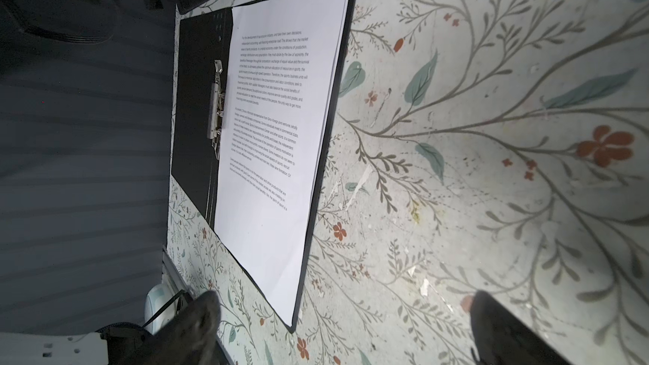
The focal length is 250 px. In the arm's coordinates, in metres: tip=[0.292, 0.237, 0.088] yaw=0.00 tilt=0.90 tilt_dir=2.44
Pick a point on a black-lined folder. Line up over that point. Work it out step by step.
Black-lined folder: at (263, 52)
Going straight down, the gripper lands at: (434, 257)
Offset right in the picture ≈ -0.192 m
Offset up in the picture ≈ 0.180 m
Picture right, in the arm's axes = (cos(yaw), sin(yaw)) = (cos(0.00), sin(0.00)) = (1.000, 0.000)
Picture up, in the arm's axes = (-sin(yaw), cos(yaw)) = (0.000, 1.000)
Move = offset right × picture right + offset up × picture up = -0.192 × (1.000, 0.000) + 0.180 × (0.000, 1.000) = (-0.192, 0.180) m
Target = tip + move = (0.292, 0.237) + (-0.192, 0.180) = (0.100, 0.417) m
Distance to move = √((-0.192)² + 0.180²) = 0.263 m
Already lined up (within 0.02 m)? 0.263 ≥ 0.02, so no
